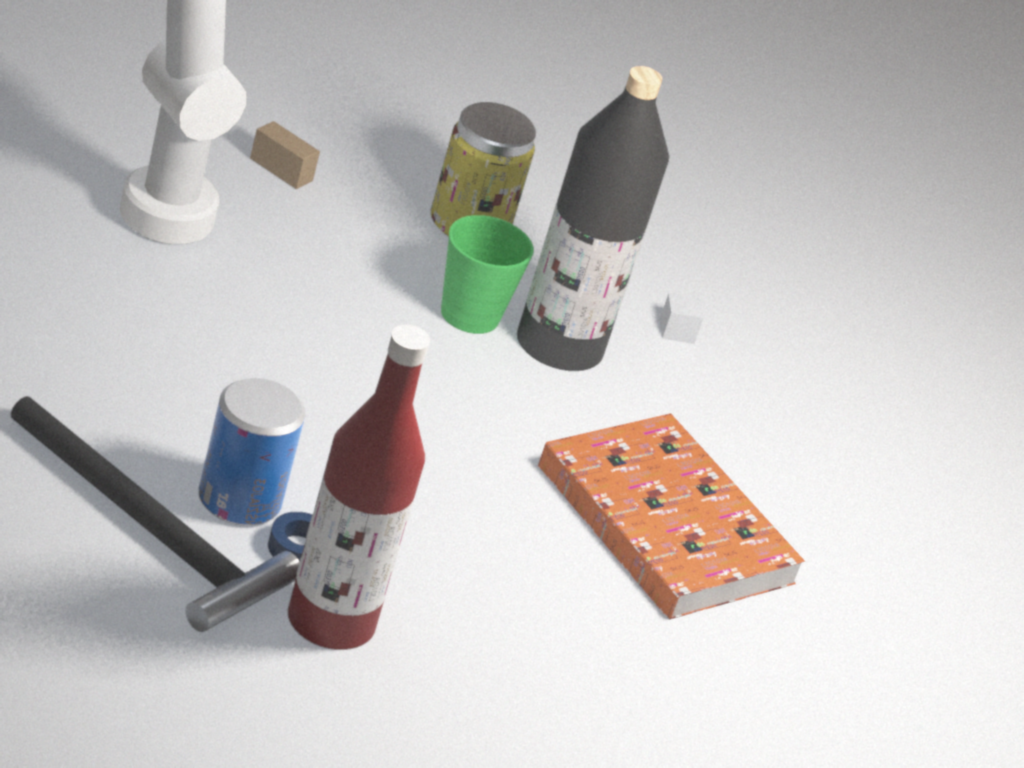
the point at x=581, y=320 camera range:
2.70 m
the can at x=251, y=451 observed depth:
2.39 m
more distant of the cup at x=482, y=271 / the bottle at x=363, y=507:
the cup
